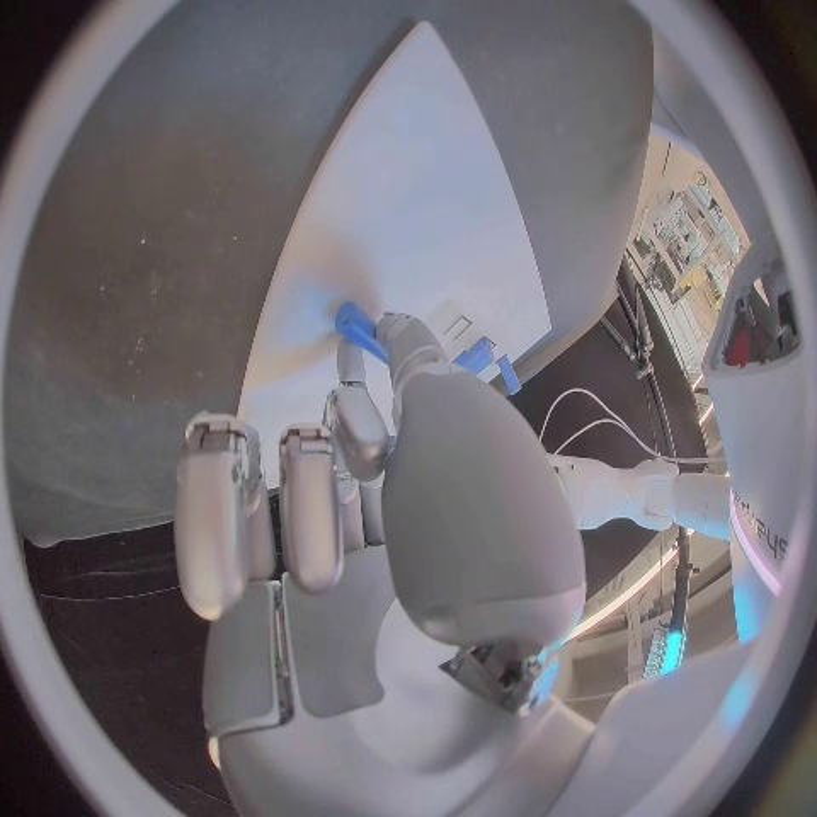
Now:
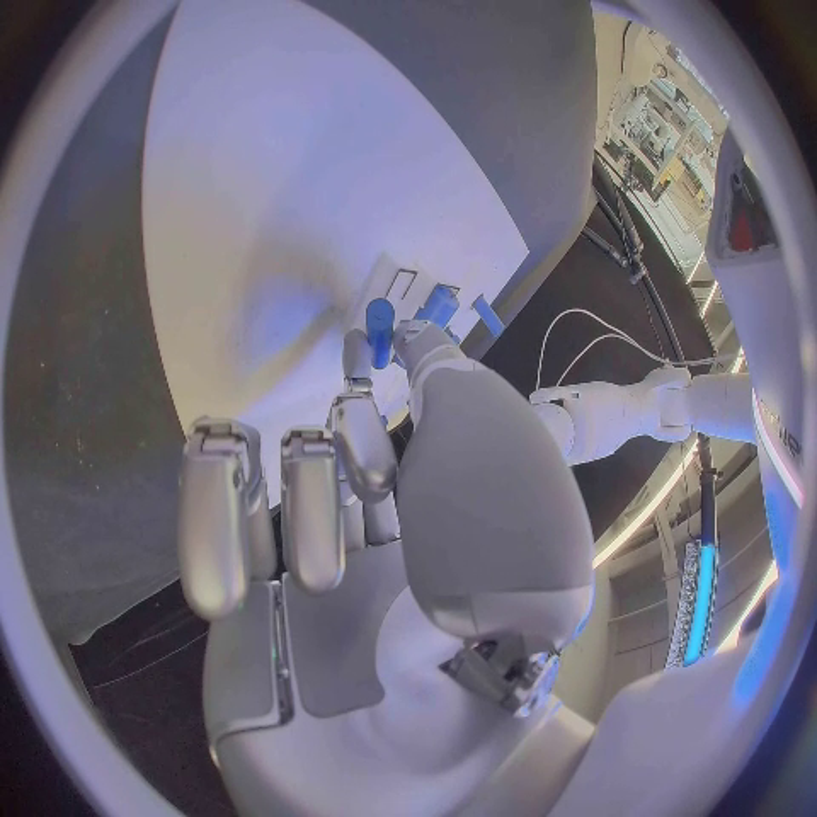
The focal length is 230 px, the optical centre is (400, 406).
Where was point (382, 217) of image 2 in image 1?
[462, 272]
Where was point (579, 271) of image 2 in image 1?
[592, 354]
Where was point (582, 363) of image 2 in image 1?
[581, 440]
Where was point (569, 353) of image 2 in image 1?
[570, 428]
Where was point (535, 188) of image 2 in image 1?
[570, 277]
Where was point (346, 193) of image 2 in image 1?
[448, 247]
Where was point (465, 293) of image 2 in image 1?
[498, 350]
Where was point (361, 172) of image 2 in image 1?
[463, 237]
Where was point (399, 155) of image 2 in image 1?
[488, 233]
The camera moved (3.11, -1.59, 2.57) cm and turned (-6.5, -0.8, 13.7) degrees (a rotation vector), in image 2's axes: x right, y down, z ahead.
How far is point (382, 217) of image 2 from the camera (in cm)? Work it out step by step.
Same point in image 1: (462, 272)
Lens distortion: too large to triangulate
Estimated depth ≈ 9.8 cm
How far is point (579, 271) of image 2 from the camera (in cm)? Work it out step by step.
Same point in image 1: (592, 354)
Lens distortion: too large to triangulate
Estimated depth ≈ 50.7 cm
